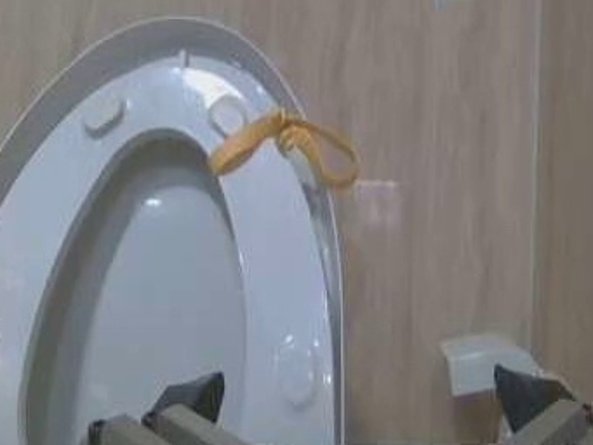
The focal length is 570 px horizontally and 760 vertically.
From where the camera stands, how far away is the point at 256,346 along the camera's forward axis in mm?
506

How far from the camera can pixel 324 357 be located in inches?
19.42

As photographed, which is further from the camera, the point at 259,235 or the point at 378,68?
the point at 378,68

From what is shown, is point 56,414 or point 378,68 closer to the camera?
point 56,414

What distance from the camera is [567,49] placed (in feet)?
2.00

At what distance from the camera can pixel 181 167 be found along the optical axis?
1.969 ft

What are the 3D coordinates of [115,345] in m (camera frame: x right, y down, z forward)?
(-0.182, 0.093, 0.583)

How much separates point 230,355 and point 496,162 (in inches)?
14.05

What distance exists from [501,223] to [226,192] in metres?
0.33

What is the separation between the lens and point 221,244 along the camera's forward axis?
23.33 inches

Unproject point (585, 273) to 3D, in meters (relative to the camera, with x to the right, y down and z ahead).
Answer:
(0.287, 0.038, 0.536)

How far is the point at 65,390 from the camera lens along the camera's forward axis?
563 mm

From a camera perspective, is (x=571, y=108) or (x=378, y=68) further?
(x=378, y=68)

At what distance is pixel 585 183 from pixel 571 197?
1.30 inches

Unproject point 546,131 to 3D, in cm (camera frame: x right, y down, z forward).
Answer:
(30.1, -8.3, 65.2)

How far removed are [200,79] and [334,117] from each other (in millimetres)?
180

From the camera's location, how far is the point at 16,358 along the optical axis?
524mm

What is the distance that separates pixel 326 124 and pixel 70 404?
0.37 metres

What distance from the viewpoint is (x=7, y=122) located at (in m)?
0.74

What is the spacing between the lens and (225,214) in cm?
59.6

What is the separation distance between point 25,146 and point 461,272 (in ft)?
1.59
